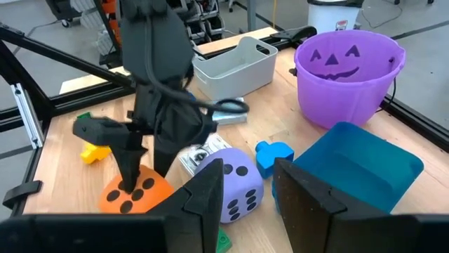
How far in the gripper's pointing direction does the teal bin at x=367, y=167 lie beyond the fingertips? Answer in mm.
236 mm.
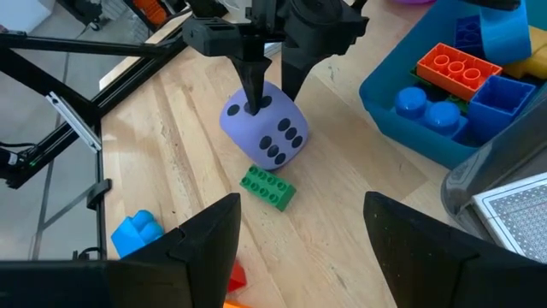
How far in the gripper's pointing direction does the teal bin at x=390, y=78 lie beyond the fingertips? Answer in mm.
205 mm.
